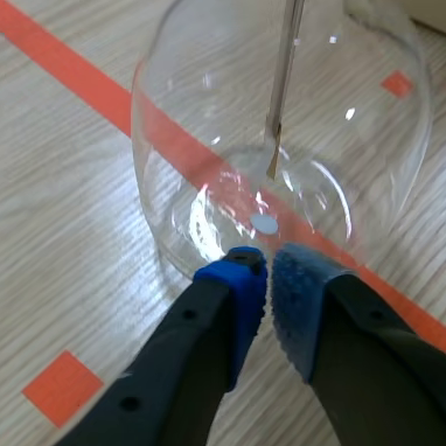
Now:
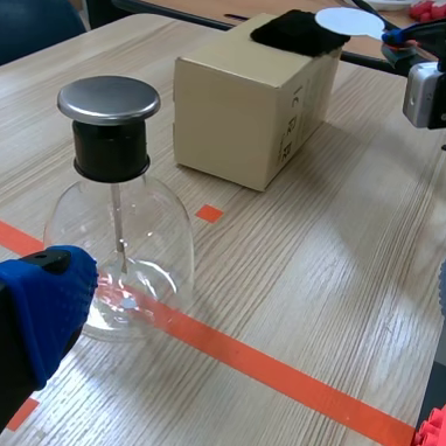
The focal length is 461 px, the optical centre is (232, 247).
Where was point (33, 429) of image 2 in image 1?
hidden
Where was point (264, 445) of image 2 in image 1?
out of view
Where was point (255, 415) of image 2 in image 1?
out of view
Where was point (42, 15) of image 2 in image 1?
out of view
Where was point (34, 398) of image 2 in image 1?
[96, 372]
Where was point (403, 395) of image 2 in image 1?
out of view
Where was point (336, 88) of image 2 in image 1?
out of view
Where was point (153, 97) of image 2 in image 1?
out of view
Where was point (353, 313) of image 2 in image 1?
out of view
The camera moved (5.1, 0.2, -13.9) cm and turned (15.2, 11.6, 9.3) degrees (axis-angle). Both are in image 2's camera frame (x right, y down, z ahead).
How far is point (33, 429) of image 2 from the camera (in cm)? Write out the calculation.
Same point in image 1: hidden, so can't triangulate
Depth by eye ≈ 25.6 cm
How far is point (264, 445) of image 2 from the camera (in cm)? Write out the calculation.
Same point in image 1: out of view, so can't triangulate
Depth by eye ≈ 25.7 cm
